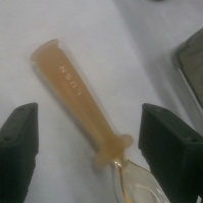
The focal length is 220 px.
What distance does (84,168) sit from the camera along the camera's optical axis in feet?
0.454

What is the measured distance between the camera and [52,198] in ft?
0.431

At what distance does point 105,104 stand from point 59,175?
0.054 metres

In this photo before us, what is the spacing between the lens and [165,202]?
14.6cm

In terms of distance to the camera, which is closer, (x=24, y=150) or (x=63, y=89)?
(x=24, y=150)

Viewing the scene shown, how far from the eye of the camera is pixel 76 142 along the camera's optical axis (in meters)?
0.140

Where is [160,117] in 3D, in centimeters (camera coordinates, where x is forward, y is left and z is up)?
(8.7, -2.2, -0.6)

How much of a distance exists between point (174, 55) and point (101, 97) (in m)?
0.061

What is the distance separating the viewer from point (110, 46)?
0.155 metres

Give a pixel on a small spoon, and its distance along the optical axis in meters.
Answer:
(93, 130), 0.134 meters

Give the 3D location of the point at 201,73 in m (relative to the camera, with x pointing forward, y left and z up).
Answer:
(0.146, -0.060, 0.017)

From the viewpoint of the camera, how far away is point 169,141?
7.9cm

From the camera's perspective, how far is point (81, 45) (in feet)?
0.494

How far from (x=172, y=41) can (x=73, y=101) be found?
3.40 inches

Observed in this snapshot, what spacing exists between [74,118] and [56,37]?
57mm

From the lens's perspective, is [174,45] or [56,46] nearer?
[56,46]

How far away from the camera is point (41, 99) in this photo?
0.139 metres

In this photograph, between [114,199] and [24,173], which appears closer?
[24,173]
